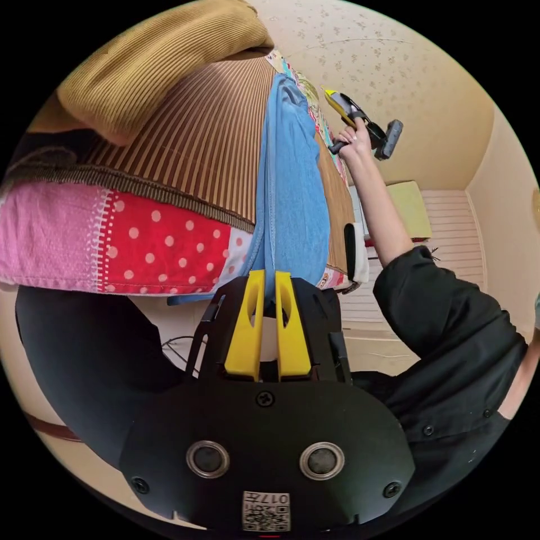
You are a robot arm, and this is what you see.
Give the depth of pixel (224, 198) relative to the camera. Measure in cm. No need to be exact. 17
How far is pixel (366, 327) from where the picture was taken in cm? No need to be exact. 240
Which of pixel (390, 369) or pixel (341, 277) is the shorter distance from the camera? pixel (341, 277)
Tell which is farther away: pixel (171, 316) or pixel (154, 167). pixel (171, 316)
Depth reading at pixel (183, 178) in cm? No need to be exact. 12
